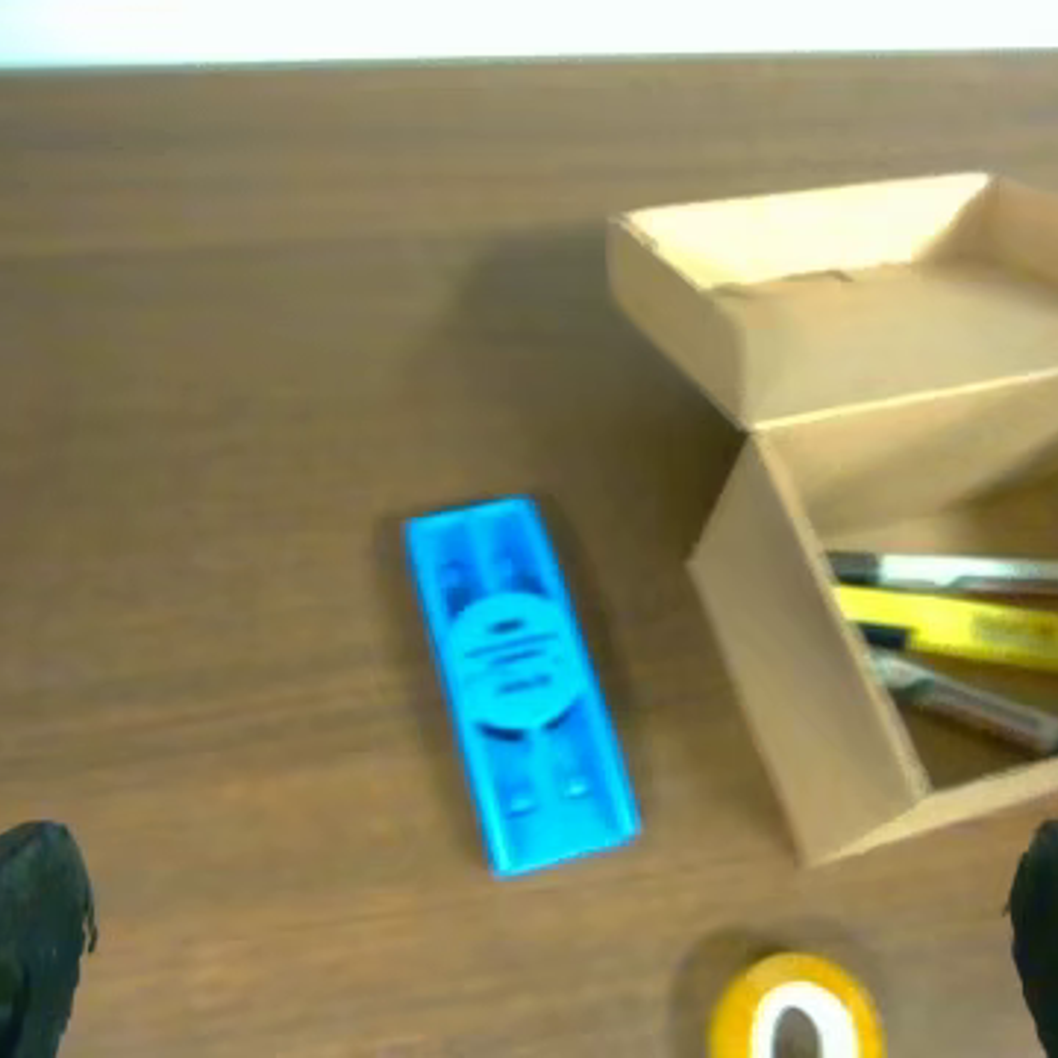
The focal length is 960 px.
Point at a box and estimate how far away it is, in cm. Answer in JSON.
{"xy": [933, 327], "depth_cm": 39.6}
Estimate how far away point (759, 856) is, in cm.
35.9
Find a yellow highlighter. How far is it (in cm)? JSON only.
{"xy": [965, 630], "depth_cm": 39.7}
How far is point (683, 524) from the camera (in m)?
0.427
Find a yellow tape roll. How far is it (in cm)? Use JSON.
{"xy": [789, 983], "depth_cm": 32.1}
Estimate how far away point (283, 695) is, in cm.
37.2
